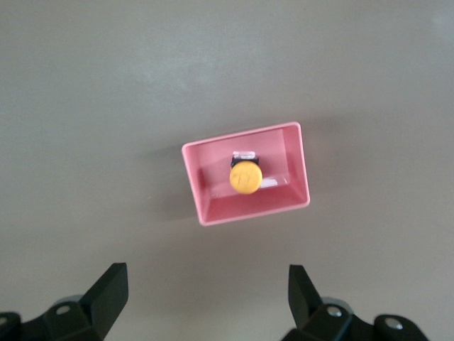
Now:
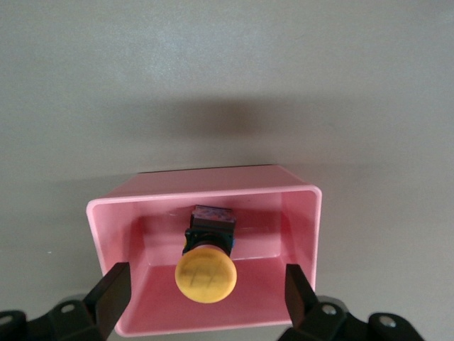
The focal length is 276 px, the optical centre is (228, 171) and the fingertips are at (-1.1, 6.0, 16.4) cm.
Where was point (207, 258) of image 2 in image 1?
[245, 165]
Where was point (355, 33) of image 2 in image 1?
[311, 40]
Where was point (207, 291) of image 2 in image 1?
[247, 185]
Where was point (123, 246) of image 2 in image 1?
[198, 182]
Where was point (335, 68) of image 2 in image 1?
[303, 62]
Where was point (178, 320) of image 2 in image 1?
[233, 215]
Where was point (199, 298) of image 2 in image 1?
[244, 190]
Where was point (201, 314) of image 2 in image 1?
[245, 212]
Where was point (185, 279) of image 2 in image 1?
[235, 180]
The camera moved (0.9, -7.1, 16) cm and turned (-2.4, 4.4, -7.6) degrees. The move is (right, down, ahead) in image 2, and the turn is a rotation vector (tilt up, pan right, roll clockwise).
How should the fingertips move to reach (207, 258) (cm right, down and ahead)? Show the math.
Match in image 1: (245, 165)
Lens distortion: small
Without the rotation = (245, 165) rotated by (2.4, -4.4, 7.6) degrees = (225, 154)
Parallax in y = 154 - 258 = -104 px
Pixels from centre = 154 - 171 = -17 px
Depth = (focal length · move down - pixels from centre · move ahead) / parallax = (276 · (-7.1) - (-17) · 16) / (-104) = (-1959.6 - (-272)) / (-104) = -1687.6 / (-104) = 16.2 cm
Right of the camera = (x - centre x) · depth / focal length = (207 - 228) · 16.2 / 276 = -1.2 cm
Down from the camera = (y - centre y) · depth / focal length = (258 - 171) · 16.2 / 276 = 5.1 cm
Offset = (right, down, depth) - fingertips = (-1.2, 5.1, 16.2) - (-1.1, 6.0, 16.4) = (-0.1, -0.9, -0.2) cm
Is that point where the fingertips would close? yes
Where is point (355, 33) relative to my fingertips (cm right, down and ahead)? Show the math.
Match in image 1: (311, 40)
Lens distortion: small
Without the rotation = (311, 40) rotated by (2.4, -4.4, 7.6) degrees = (307, 40)
Parallax in x = 307 - 355 = -48 px
Pixels from centre = 307 - 228 = 79 px
Depth = (focal length · move right - pixels from centre · move ahead) / parallax = (276 · 0.9 - 79 · 16) / (-48) = (248.4 - 1264) / (-48) = -1015.6 / (-48) = 21.2 cm
Right of the camera = (x - centre x) · depth / focal length = (355 - 228) · 21.2 / 276 = 9.8 cm
Down from the camera = (y - centre y) · depth / focal length = (33 - 171) · 21.2 / 276 = -10.6 cm
Offset = (right, down, depth) - fingertips = (9.8, -10.6, 21.2) - (-1.1, 6.0, 16.4) = (10.9, -16.6, 4.8) cm
Is that point where the fingertips would close? no
